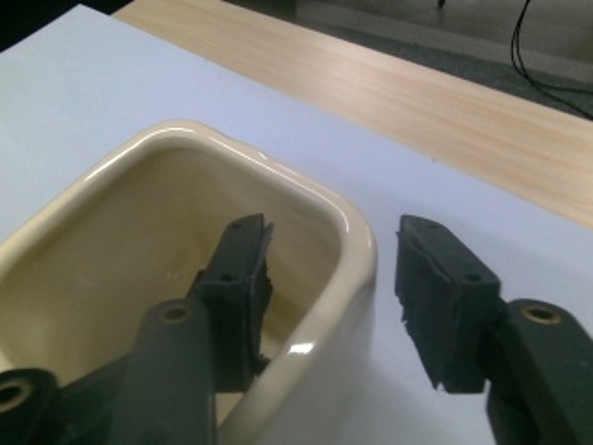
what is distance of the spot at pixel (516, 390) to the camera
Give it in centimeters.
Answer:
6.2 cm
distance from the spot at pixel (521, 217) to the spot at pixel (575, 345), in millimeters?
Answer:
169 mm
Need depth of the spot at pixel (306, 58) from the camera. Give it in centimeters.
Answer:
34.7 cm
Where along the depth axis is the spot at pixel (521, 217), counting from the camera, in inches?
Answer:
8.2 in
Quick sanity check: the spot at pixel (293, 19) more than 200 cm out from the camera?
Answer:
nope
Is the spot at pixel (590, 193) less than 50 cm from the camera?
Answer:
yep
